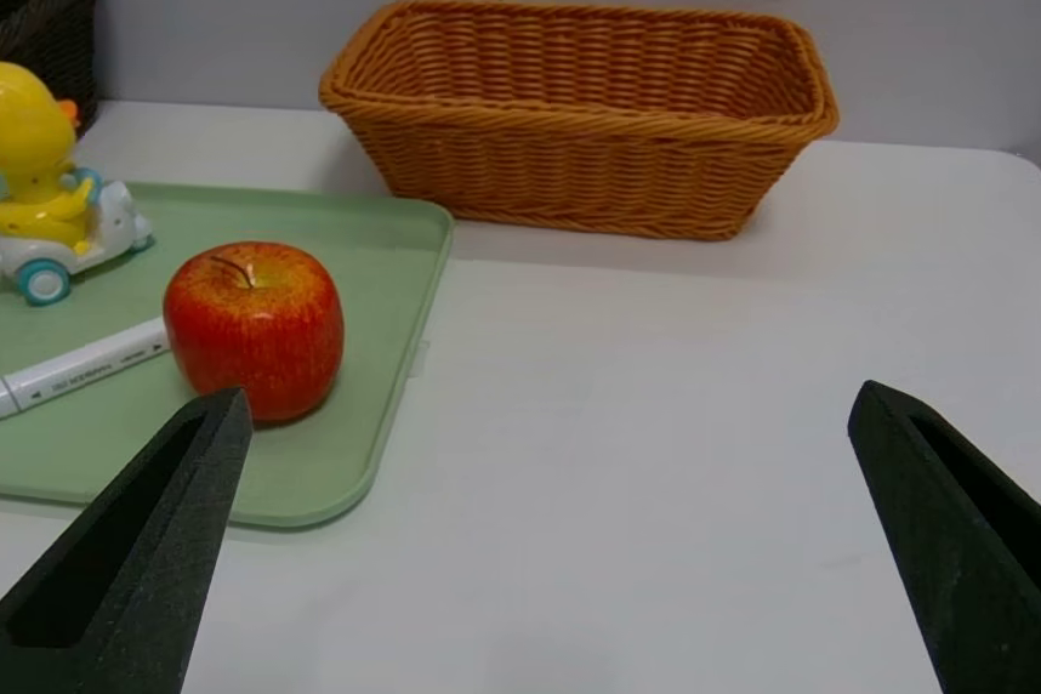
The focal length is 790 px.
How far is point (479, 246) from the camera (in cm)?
48.9
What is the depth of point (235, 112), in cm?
63.8
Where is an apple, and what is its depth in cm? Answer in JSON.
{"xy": [254, 326], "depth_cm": 32.3}
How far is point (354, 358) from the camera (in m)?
0.407
